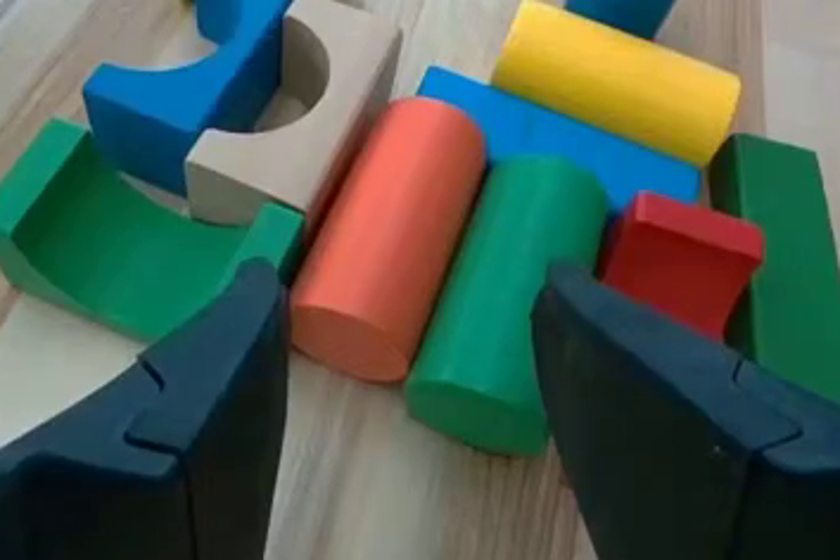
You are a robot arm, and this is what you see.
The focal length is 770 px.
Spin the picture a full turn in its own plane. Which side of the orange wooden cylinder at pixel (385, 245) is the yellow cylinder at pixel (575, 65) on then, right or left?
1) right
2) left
1
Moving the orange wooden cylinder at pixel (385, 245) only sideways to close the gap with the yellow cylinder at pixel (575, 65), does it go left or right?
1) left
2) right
2
